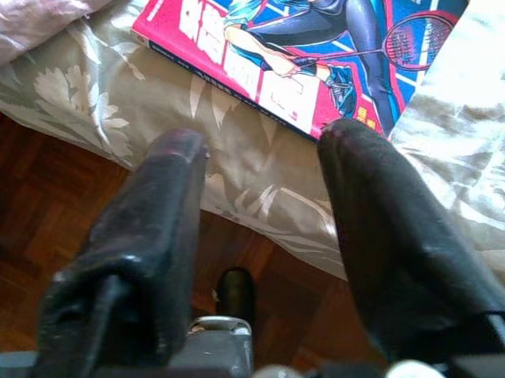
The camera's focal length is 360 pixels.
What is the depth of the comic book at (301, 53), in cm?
26.7
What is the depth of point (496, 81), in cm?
27.2
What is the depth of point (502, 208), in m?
0.27
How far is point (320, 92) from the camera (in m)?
0.26
